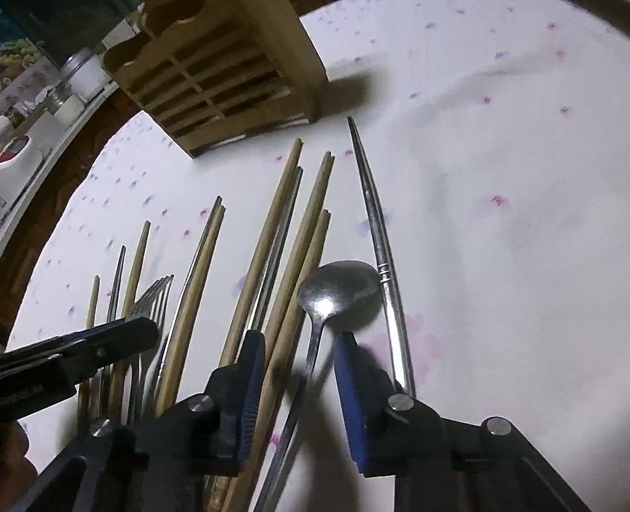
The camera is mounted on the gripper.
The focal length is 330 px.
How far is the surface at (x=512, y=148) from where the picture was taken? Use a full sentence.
In camera coordinates, the surface at (x=512, y=148) has a depth of 139 millimetres.
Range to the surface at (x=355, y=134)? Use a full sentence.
The surface at (x=355, y=134) lies at roughly 199 millimetres from the camera.
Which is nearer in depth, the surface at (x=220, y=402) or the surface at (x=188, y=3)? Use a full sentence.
In the depth comparison of the surface at (x=220, y=402) and the surface at (x=188, y=3), the closer one is the surface at (x=220, y=402).
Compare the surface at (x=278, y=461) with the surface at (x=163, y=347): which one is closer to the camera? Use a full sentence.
In this photo, of the surface at (x=278, y=461) and the surface at (x=163, y=347), the one closer to the camera is the surface at (x=278, y=461).
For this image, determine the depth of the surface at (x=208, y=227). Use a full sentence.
The distance between the lens and the surface at (x=208, y=227) is 217 millimetres.
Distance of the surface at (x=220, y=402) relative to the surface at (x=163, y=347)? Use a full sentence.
The surface at (x=163, y=347) and the surface at (x=220, y=402) sit about 117 millimetres from each other.
